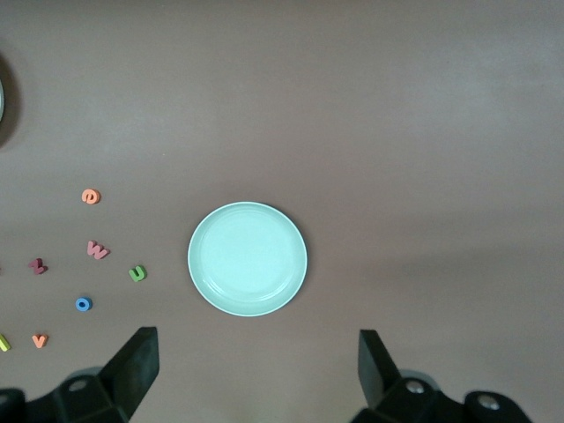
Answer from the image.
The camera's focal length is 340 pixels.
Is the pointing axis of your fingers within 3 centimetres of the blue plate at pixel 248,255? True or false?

False.

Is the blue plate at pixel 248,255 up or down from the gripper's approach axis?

In the gripper frame, pointing straight at the blue plate at pixel 248,255 requires the gripper to move down.

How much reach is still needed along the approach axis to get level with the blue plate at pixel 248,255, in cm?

Along the gripper's pointing direction, the blue plate at pixel 248,255 lies ahead of the fingertips by 42 centimetres.

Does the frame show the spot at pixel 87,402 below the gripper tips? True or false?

True.

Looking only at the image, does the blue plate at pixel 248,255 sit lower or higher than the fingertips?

In the image, the blue plate at pixel 248,255 appears higher than the fingertips.

